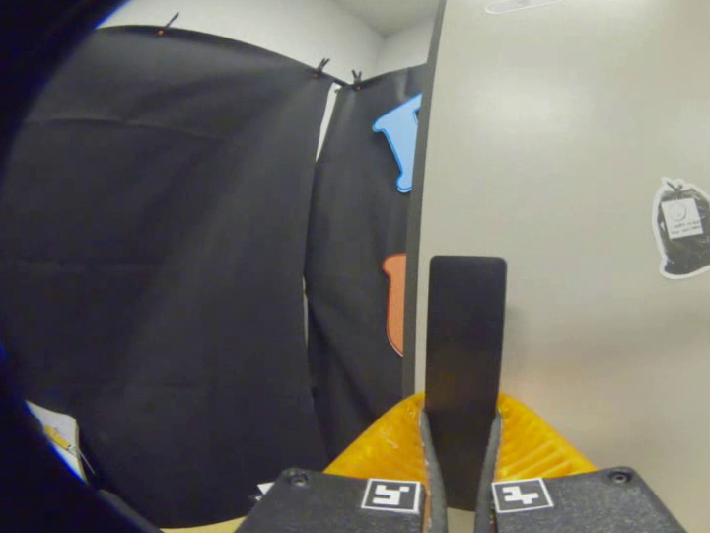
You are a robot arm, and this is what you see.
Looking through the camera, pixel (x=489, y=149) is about 15.3 cm away.
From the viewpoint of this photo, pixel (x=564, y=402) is 11.5 cm away.
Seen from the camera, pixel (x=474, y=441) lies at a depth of 10.2 cm.
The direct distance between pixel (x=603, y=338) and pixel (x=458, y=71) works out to 21.2 cm.
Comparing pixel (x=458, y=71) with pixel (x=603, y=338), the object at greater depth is pixel (x=458, y=71).
